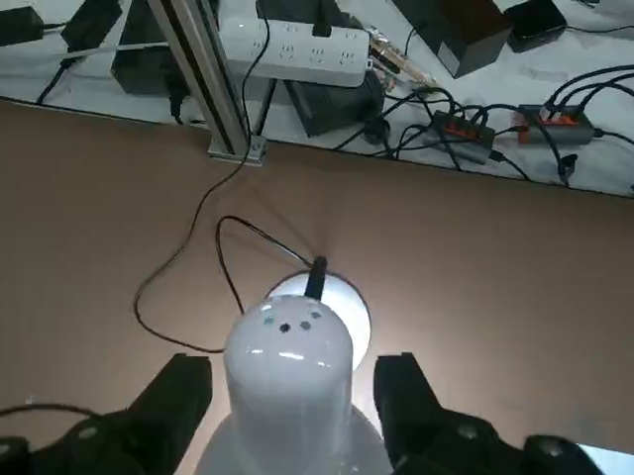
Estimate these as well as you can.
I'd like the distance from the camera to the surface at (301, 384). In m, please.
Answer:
0.129 m.
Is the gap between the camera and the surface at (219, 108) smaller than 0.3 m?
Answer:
No.
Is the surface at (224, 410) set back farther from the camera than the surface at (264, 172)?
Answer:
No.
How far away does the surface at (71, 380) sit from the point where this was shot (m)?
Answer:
0.464 m.
